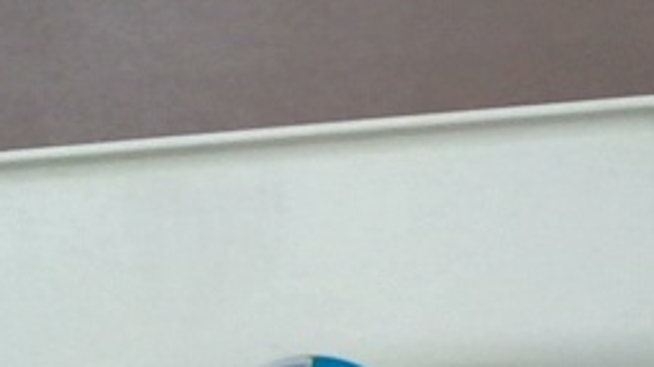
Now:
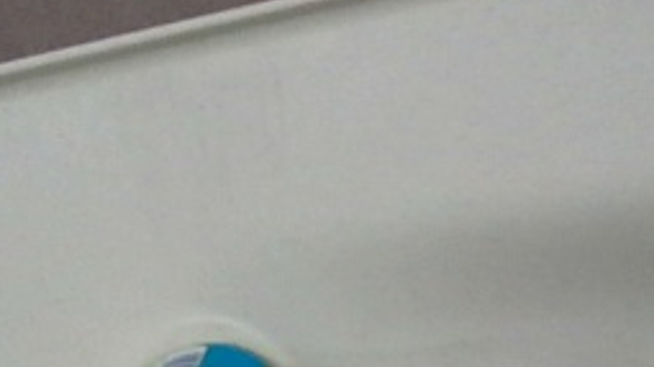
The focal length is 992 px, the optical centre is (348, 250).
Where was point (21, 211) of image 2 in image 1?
[23, 286]
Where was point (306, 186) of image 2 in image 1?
[293, 297]
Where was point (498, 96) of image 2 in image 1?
[477, 238]
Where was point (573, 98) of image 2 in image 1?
[544, 249]
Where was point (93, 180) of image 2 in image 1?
[95, 267]
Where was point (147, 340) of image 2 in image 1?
out of view
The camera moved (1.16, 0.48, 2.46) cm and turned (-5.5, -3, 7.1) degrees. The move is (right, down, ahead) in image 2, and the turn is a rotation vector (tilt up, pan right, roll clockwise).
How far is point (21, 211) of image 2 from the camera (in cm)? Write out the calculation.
Same point in image 1: (23, 286)
Lens distortion: small
Without the rotation = (23, 286) rotated by (5.5, 3, -7.1) degrees = (81, 227)
Disparity in x = 81 - 21 = 60 px
Pixels from centre = 81 - 348 = -267 px
Depth = (focal length * move right - pixels from centre * move ahead) / disparity = (992 * 1.16 - (-267) * 2.46) / 60 = (1150.72 - (-656.82)) / 60 = 1807.54 / 60 = 30.1 cm
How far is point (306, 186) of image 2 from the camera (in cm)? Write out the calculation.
Same point in image 1: (293, 297)
Lens distortion: small
Without the rotation = (293, 297) rotated by (5.5, 3, -7.1) degrees = (345, 205)
Disparity in x = 345 - 306 = 39 px
Pixels from centre = 345 - 348 = -3 px
Depth = (focal length * move right - pixels from centre * move ahead) / disparity = (992 * 1.16 - (-3) * 2.46) / 39 = (1150.72 - (-7.38)) / 39 = 1158.1 / 39 = 29.7 cm
